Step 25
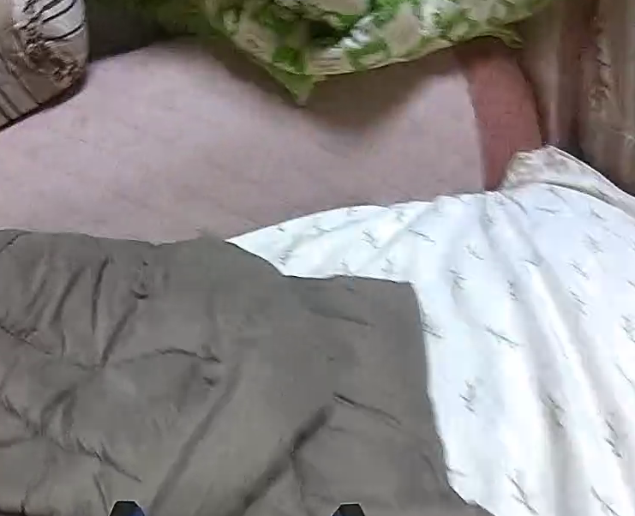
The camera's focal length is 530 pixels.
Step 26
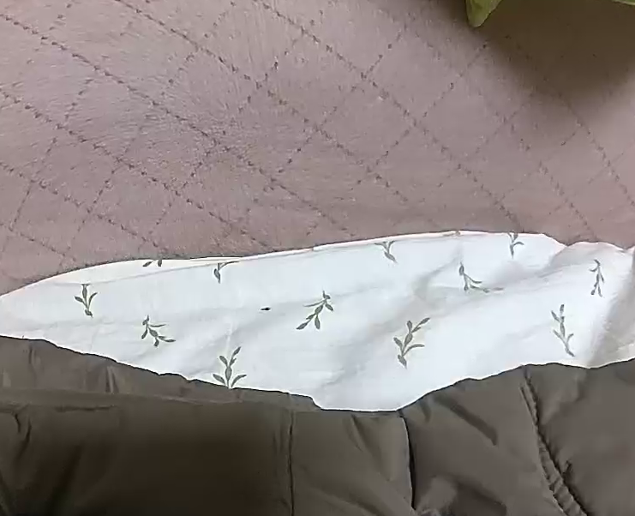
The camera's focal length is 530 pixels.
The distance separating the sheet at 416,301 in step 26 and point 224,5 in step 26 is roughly 165 millimeters.
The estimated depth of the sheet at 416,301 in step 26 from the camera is 240 millimeters.
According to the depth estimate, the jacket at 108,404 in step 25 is 205 millimeters from the camera.
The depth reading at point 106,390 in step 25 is 212 millimeters.
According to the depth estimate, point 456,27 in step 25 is 472 millimeters from the camera.
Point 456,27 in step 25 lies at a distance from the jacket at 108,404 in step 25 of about 457 millimeters.
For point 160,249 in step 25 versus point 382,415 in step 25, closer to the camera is point 382,415 in step 25.
